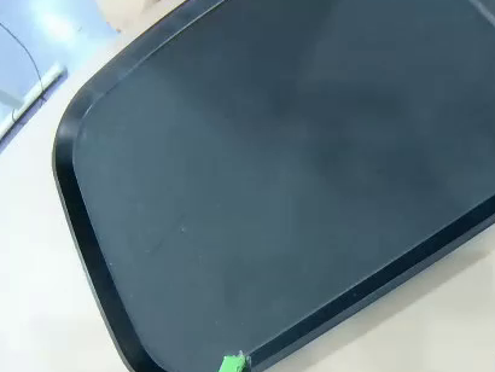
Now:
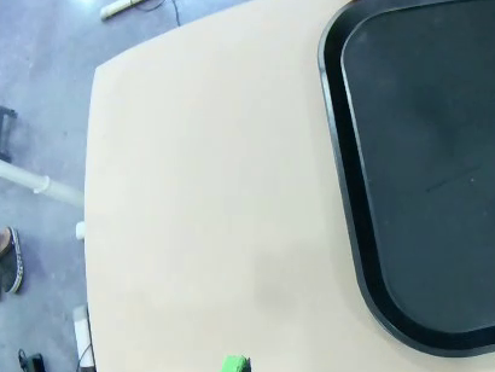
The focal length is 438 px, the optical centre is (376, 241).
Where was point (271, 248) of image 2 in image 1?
[71, 344]
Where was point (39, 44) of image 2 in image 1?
out of view
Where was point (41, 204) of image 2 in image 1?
hidden
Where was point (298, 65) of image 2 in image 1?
[50, 180]
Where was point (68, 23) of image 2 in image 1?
out of view
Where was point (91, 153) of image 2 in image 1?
out of view
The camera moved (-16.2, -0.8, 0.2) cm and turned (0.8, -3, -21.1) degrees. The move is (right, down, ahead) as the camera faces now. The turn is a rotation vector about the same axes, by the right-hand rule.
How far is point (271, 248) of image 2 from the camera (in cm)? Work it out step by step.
Same point in image 1: (71, 344)
Lens distortion: too large to triangulate
Depth: about 27.9 cm
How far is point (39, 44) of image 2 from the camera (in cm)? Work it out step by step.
Same point in image 1: out of view, so can't triangulate
Depth: about 148.8 cm
